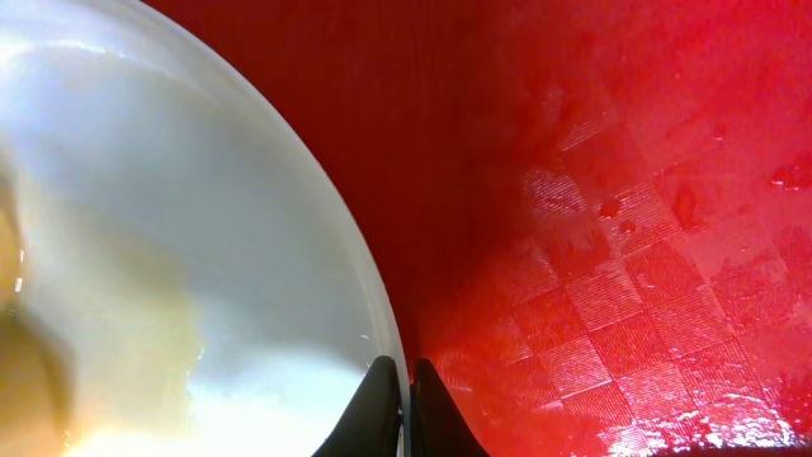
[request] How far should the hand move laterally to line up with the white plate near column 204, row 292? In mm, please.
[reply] left: 51
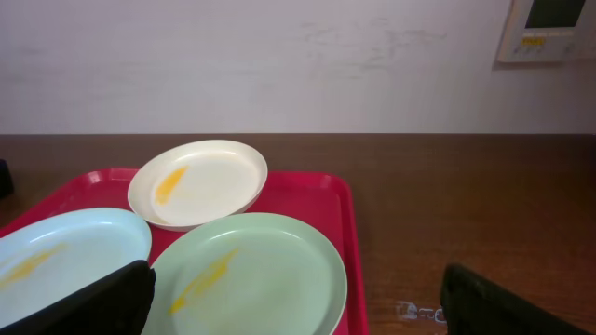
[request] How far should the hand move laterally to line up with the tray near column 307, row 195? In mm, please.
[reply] right: 15
